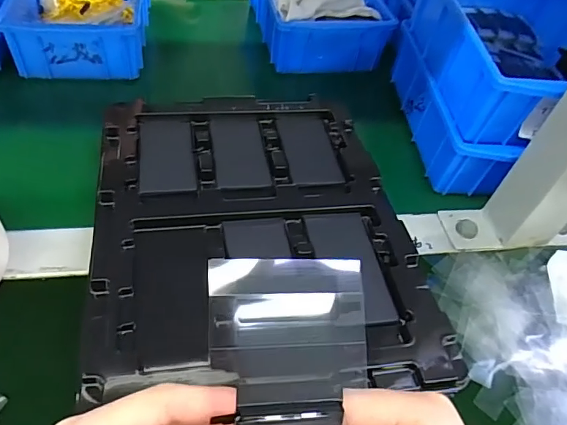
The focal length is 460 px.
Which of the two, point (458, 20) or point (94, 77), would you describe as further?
point (94, 77)

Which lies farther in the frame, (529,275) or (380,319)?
(529,275)

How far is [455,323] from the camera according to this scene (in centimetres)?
33.6

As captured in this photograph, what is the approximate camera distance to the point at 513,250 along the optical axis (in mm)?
386

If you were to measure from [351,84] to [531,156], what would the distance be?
240 mm

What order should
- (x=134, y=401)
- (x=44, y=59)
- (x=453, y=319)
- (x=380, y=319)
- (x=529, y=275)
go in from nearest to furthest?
(x=134, y=401) → (x=380, y=319) → (x=453, y=319) → (x=529, y=275) → (x=44, y=59)

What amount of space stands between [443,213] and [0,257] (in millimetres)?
351

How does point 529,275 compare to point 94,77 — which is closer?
point 529,275

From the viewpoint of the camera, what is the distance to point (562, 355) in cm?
33.3

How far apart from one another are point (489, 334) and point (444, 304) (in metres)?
0.04

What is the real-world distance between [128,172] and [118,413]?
21.5 centimetres

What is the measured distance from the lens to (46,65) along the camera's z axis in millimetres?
456

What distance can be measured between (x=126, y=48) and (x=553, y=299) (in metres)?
0.44

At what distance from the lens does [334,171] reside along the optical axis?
1.251 feet

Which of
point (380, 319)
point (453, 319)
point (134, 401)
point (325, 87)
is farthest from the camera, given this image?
point (325, 87)

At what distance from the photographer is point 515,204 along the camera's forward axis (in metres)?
0.37

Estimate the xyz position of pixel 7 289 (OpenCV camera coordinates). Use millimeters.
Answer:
(-194, 54, 308)

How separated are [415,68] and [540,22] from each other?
0.14 m

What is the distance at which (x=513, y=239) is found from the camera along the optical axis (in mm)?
380

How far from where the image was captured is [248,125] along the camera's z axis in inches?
16.03

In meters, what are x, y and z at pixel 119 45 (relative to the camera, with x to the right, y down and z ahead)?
(-0.168, -0.172, 0.453)

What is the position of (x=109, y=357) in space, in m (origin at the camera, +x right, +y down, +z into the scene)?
(-0.099, 0.082, 0.256)

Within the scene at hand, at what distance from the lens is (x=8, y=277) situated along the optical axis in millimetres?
311
